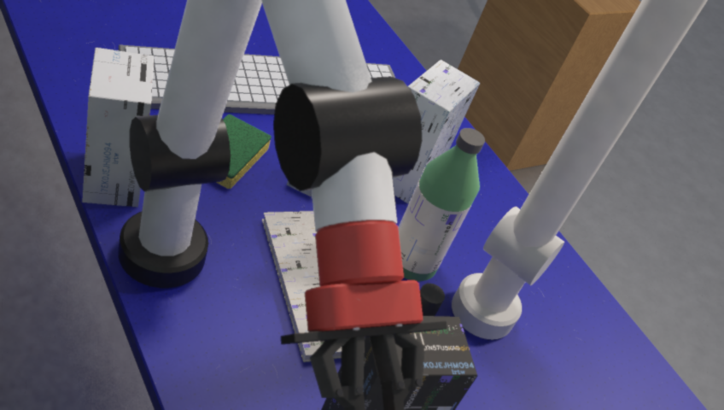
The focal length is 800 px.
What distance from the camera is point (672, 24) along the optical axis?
27.40 inches

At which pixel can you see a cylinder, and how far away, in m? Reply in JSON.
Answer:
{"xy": [431, 299], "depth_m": 0.967}

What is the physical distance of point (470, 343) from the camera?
973 mm

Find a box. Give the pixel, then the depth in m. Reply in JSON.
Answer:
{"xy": [111, 124], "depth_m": 0.883}

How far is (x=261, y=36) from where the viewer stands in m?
1.31

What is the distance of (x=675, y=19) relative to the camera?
69.2 centimetres

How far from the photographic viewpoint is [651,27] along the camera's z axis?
70.4 cm

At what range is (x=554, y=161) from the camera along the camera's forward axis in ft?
2.72

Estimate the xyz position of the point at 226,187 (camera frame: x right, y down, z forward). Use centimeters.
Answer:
(-17.6, -2.3, 104.2)

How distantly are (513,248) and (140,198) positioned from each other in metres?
0.46

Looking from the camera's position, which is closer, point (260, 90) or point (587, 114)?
point (587, 114)

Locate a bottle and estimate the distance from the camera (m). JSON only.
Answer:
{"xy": [440, 207], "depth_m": 0.933}

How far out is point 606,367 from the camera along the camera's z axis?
1007mm

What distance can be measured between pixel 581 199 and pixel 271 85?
1659 mm

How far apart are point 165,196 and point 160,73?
1.218 ft

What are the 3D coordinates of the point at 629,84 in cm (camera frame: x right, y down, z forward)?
(24.7, -11.1, 74.1)

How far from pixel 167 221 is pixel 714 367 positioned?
6.133 feet

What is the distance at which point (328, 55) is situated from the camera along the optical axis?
1.810 feet

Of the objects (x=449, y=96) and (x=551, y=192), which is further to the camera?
(x=449, y=96)

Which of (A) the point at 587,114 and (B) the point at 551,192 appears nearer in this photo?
(A) the point at 587,114
